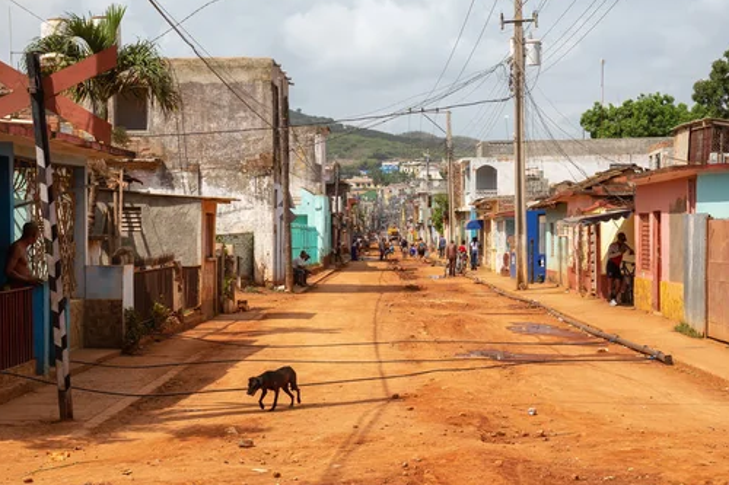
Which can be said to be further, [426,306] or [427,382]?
[426,306]

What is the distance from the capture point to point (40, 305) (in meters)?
13.7

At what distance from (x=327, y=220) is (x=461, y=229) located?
50.8ft

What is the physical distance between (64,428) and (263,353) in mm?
7215

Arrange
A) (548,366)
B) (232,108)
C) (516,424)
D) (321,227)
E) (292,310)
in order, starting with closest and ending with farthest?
(516,424) → (548,366) → (292,310) → (232,108) → (321,227)

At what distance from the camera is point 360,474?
808cm

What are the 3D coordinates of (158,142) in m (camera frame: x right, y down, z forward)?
(-7.93, -3.87, 40.47)

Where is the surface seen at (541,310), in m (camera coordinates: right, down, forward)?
(4.73, 1.83, 27.81)

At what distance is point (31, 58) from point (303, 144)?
4620 centimetres

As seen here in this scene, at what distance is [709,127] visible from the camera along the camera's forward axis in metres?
29.4

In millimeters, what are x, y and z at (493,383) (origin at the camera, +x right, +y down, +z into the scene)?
(1660, 1820, 13406)

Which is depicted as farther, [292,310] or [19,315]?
[292,310]

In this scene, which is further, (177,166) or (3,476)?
(177,166)

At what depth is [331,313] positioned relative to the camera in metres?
26.5

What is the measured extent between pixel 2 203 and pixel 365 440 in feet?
21.3

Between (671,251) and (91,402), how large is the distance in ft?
47.8

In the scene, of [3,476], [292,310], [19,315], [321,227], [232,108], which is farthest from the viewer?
[321,227]

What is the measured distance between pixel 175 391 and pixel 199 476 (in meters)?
5.45

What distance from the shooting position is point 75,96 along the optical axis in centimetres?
2411

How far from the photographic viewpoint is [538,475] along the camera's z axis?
7.98m

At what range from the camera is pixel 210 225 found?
27.2 metres

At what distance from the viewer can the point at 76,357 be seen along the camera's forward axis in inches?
632

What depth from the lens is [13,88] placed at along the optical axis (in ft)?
35.4
